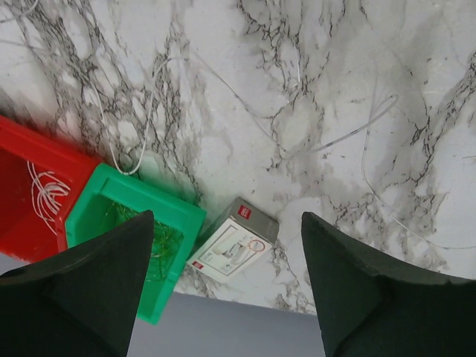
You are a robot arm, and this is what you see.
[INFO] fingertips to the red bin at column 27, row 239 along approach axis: 104 mm
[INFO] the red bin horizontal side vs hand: Left
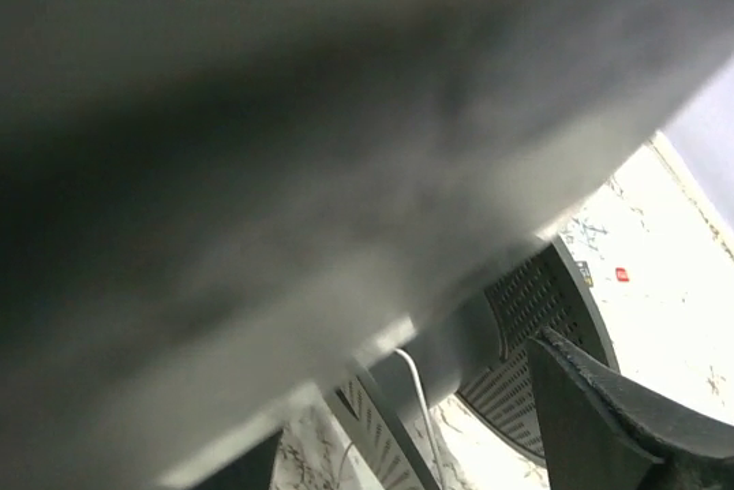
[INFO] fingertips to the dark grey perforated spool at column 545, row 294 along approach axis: 21 mm
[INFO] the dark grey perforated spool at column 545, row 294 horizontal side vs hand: Right
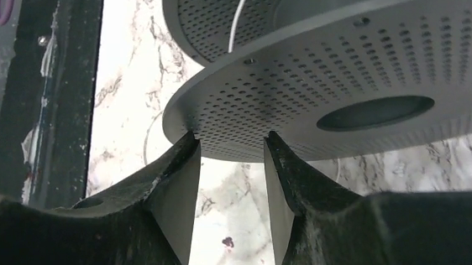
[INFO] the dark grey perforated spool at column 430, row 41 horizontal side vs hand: Right
